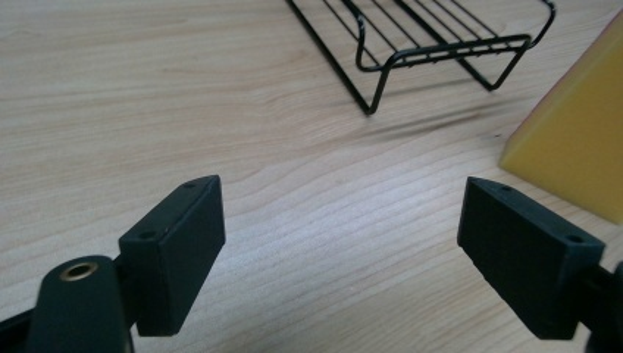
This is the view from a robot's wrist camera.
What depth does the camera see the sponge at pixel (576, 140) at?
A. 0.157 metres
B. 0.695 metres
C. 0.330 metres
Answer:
A.
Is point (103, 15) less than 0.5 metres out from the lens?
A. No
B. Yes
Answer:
B.
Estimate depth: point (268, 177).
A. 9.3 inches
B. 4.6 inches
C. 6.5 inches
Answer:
C.
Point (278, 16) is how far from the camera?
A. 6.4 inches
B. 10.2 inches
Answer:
B.
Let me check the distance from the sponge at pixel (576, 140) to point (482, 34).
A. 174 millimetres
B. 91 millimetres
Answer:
A.
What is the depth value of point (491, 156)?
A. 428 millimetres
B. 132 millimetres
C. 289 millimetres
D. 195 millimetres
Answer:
D.
